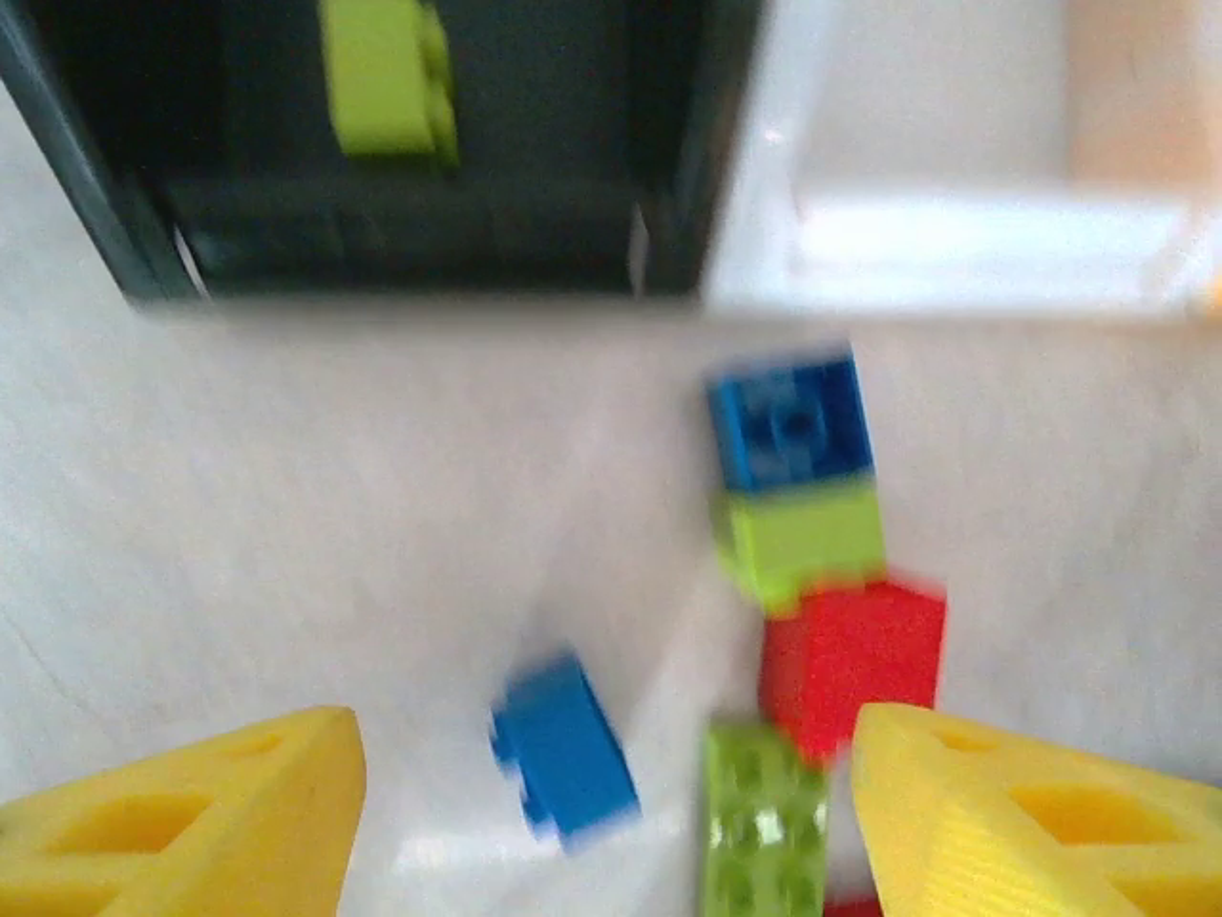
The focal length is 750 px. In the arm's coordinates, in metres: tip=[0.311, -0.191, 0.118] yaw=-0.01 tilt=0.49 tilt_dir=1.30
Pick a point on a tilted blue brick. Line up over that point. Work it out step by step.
Tilted blue brick: at (560, 749)
Going straight down, the gripper lands at: (549, 606)
Error right in the image ≈ 0.000 m
Error up in the image ≈ -0.026 m
Image right, in the arm's axes = (cos(yaw), sin(yaw)) = (cos(-0.01), sin(-0.01)) = (1.000, -0.010)
Image up, in the arm's axes = (-sin(yaw), cos(yaw)) = (0.010, 1.000)
Move = error right × image right + error up × image up = 0.000 × (1.000, -0.010) + (-0.026) × (0.010, 1.000) = (0.000, -0.026) m
New position = tip + move = (0.311, -0.191) + (0.000, -0.026) = (0.311, -0.217) m
Length of the move = √(0.000² + (-0.026)²) = 0.026 m
Lined up already (within 0.02 m)? 0.026 ≥ 0.02, so no
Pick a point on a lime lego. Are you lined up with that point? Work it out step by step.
Lime lego: at (392, 77)
Going straight down, the gripper lands at: (549, 606)
Error right in the image ≈ -0.034 m
Error up in the image ≈ 0.116 m
Image right, in the arm's axes = (cos(yaw), sin(yaw)) = (cos(-0.01), sin(-0.01)) = (1.000, -0.010)
Image up, in the arm's axes = (-sin(yaw), cos(yaw)) = (0.010, 1.000)
Move = error right × image right + error up × image up = -0.034 × (1.000, -0.010) + 0.116 × (0.010, 1.000) = (-0.033, 0.116) m
New position = tip + move = (0.311, -0.191) + (-0.033, 0.116) = (0.278, -0.075) m
Length of the move = √((-0.033)² + 0.116²) = 0.121 m
Lined up (within 0.02 m)? 0.121 ≥ 0.02, so no
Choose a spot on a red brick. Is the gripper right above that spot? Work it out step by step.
Red brick: at (854, 660)
Going straight down, the gripper lands at: (549, 606)
Error right in the image ≈ 0.067 m
Error up in the image ≈ -0.008 m
Image right, in the arm's axes = (cos(yaw), sin(yaw)) = (cos(-0.01), sin(-0.01)) = (1.000, -0.010)
Image up, in the arm's axes = (-sin(yaw), cos(yaw)) = (0.010, 1.000)
Move = error right × image right + error up × image up = 0.067 × (1.000, -0.010) + (-0.008) × (0.010, 1.000) = (0.067, -0.009) m
New position = tip + move = (0.311, -0.191) + (0.067, -0.009) = (0.378, -0.200) m
Length of the move = √(0.067² + (-0.009)²) = 0.068 m
Lined up (within 0.02 m)? 0.068 ≥ 0.02, so no
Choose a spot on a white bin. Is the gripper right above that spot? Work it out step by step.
White bin: at (955, 249)
Going straight down, the gripper lands at: (549, 606)
Error right in the image ≈ 0.085 m
Error up in the image ≈ 0.082 m
Image right, in the arm's axes = (cos(yaw), sin(yaw)) = (cos(-0.01), sin(-0.01)) = (1.000, -0.010)
Image up, in the arm's axes = (-sin(yaw), cos(yaw)) = (0.010, 1.000)
Move = error right × image right + error up × image up = 0.085 × (1.000, -0.010) + 0.082 × (0.010, 1.000) = (0.086, 0.081) m
New position = tip + move = (0.311, -0.191) + (0.086, 0.081) = (0.397, -0.110) m
Length of the move = √(0.086² + 0.081²) = 0.118 m
Lined up (within 0.02 m)? 0.118 ≥ 0.02, so no
